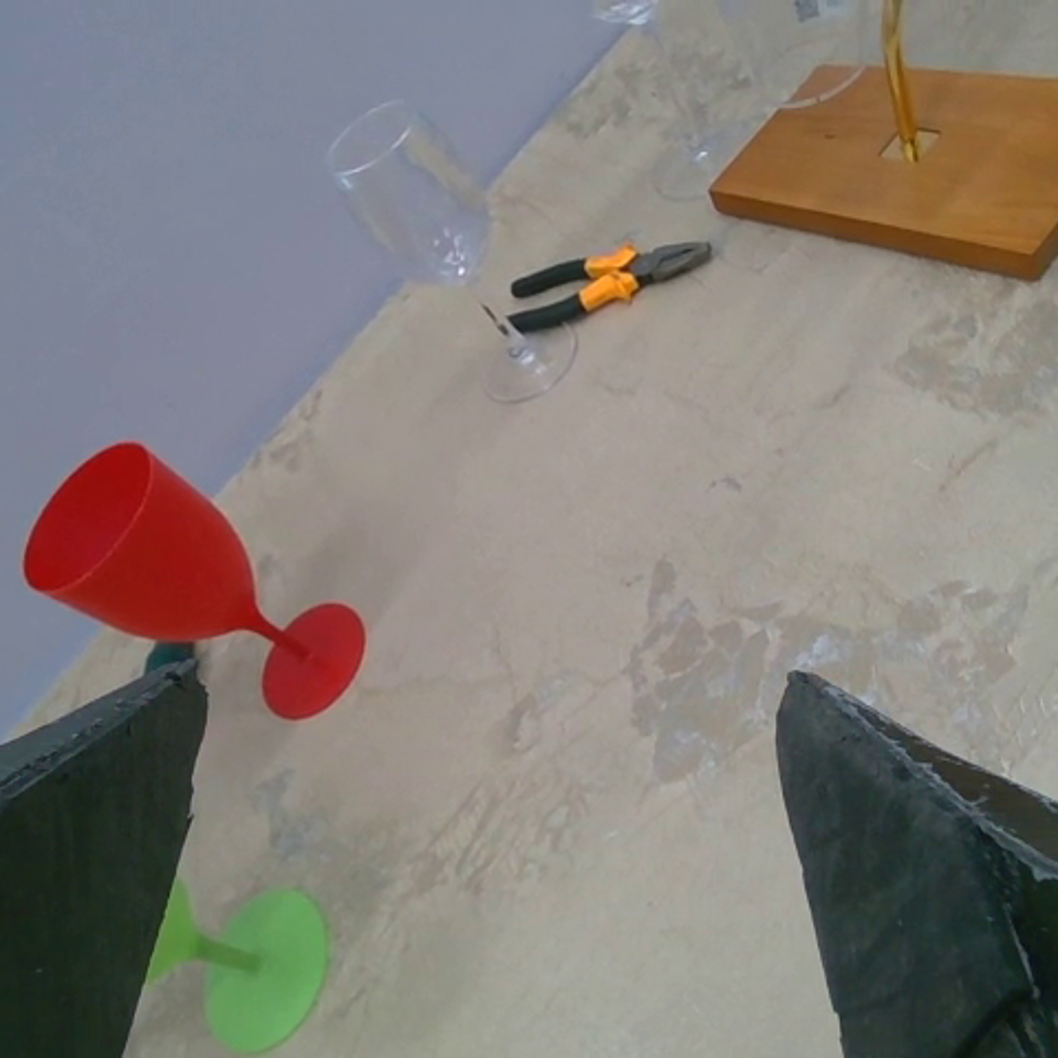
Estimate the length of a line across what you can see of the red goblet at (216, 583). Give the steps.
Actual size ≈ 18.3 cm
Edge pixels: (52, 499), (360, 658)
Apparent size = √((360 - 52)² + (658 - 499)²) = 347 px
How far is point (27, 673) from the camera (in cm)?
67.4
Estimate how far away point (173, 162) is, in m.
0.608
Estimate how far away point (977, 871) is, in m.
0.083
